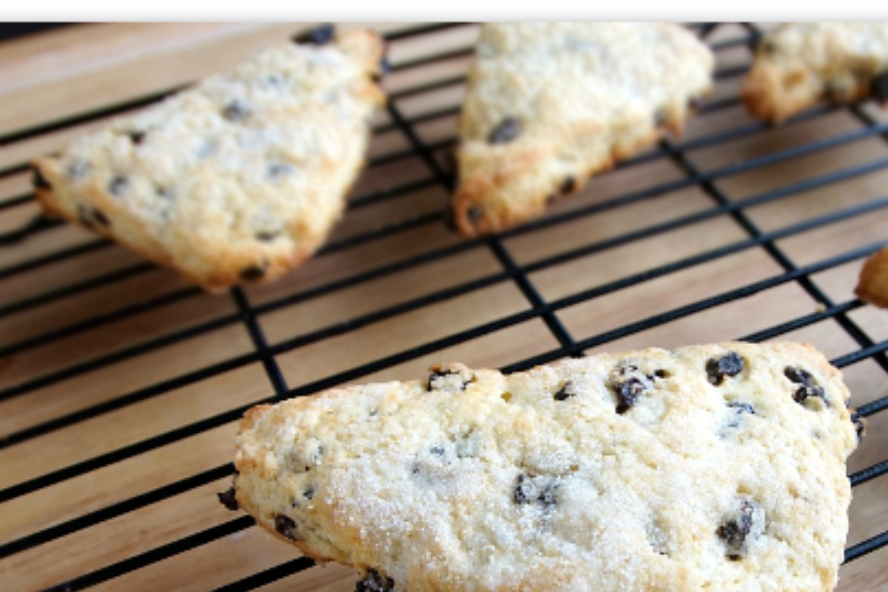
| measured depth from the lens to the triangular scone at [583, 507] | 21.3 centimeters. |
